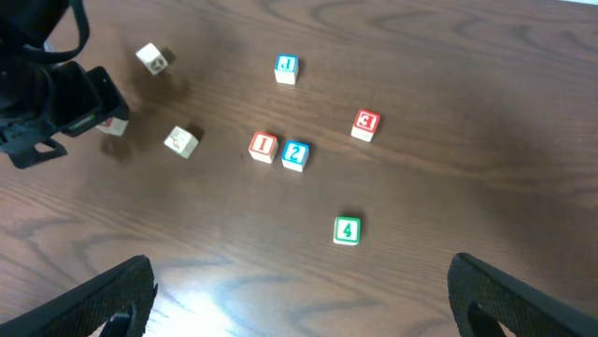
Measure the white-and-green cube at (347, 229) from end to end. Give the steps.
Real size ≈ 3.3 cm
Opposite edges: (346, 244), (348, 217)
Size in pixels = √((348 − 346)² + (244 − 217)²) = 27 px
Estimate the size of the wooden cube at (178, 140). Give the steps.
Real size ≈ 3.7 cm
Opposite edges: (170, 134), (192, 149)
Size in pixels = √((192 − 170)² + (149 − 134)²) = 27 px
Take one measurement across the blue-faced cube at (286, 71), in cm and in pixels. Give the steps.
Real size ≈ 4.2 cm
Opposite edges: (286, 54), (286, 83)
Size in pixels = 83 − 54 = 29 px
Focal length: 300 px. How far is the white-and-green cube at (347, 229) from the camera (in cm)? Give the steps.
Depth = focal length × real size / size in pixels = 300 × 3.3 / 27 = 36.7 cm
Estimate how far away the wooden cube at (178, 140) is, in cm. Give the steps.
Depth = focal length × real size / size in pixels = 300 × 3.7 / 27 = 41.1 cm
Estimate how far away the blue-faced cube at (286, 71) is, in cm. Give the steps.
Depth = focal length × real size / size in pixels = 300 × 4.2 / 29 = 43.4 cm
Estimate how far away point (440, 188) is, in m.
0.412
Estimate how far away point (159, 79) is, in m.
0.495
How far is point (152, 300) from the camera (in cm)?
9.5
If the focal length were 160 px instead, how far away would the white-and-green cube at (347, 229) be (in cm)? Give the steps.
Depth = focal length × real size / size in pixels = 160 × 3.3 / 27 = 19.6 cm
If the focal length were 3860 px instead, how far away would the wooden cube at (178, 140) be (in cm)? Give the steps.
Depth = focal length × real size / size in pixels = 3860 × 3.7 / 27 = 529.0 cm
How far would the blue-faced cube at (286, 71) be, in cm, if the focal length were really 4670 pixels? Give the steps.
Depth = focal length × real size / size in pixels = 4670 × 4.2 / 29 = 676.3 cm
